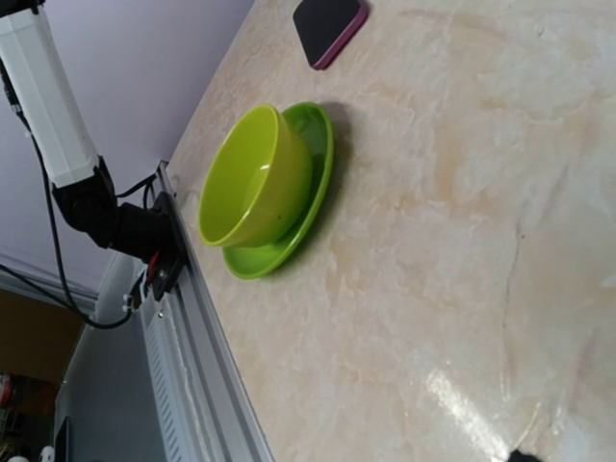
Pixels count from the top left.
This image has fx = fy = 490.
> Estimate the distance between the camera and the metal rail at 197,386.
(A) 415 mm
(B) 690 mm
A
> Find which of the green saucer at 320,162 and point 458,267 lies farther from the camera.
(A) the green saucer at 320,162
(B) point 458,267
A
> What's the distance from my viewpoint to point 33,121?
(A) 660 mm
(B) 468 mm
B
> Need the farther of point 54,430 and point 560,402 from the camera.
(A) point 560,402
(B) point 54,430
B
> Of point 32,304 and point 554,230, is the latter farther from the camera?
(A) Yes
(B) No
B
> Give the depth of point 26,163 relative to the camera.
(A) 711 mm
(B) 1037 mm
A
